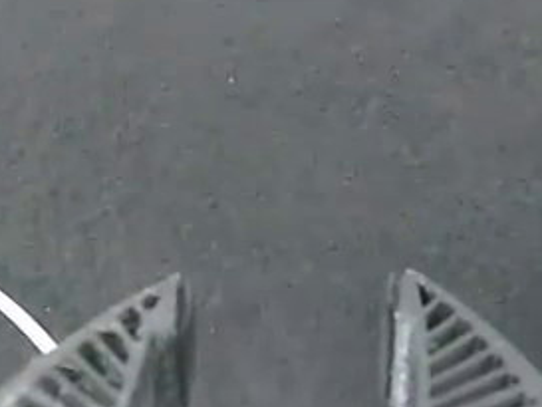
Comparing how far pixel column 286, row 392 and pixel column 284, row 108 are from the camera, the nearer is pixel column 286, row 392.
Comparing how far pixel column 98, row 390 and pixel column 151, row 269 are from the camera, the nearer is pixel column 98, row 390.
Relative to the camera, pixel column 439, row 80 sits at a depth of twenty-three centimetres.
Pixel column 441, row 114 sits twenty-three centimetres from the camera.
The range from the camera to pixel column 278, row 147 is twenty-three centimetres.
